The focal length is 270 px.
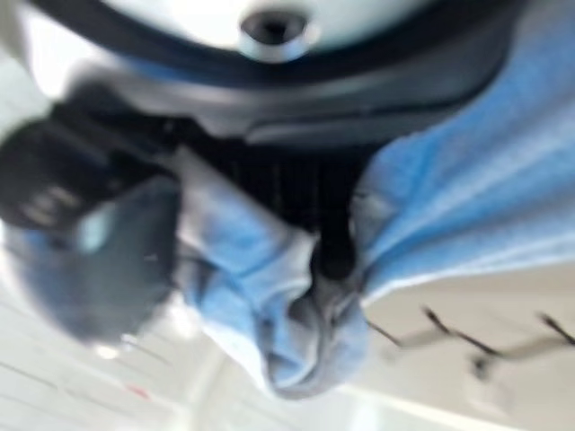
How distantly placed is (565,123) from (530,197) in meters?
0.03

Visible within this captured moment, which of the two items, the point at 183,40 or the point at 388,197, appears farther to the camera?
the point at 388,197

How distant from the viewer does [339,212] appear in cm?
8.0

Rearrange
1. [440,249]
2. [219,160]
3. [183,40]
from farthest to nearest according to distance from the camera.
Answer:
[440,249]
[219,160]
[183,40]

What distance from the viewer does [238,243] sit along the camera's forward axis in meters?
0.07

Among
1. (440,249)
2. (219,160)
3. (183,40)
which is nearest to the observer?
(183,40)

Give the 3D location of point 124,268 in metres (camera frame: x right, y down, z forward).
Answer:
(-0.034, 0.009, 0.056)

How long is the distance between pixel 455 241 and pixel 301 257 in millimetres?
60

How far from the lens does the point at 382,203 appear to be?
0.268ft

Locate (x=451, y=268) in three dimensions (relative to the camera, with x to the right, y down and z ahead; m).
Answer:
(0.058, 0.016, 0.095)

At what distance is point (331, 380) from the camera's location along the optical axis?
9.7 centimetres

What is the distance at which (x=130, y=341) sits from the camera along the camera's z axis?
0.07 meters

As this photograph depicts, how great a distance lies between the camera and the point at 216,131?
58mm

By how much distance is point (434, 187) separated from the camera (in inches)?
3.09

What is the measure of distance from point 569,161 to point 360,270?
62 mm

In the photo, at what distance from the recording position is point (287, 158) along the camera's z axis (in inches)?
2.61

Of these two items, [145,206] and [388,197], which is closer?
[145,206]

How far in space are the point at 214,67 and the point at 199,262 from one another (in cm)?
4.7

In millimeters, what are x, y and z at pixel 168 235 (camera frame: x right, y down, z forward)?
(-27, 3, 62)

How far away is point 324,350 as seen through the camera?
8.5 centimetres

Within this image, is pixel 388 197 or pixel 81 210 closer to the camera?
pixel 81 210

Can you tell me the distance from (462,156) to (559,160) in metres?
0.03
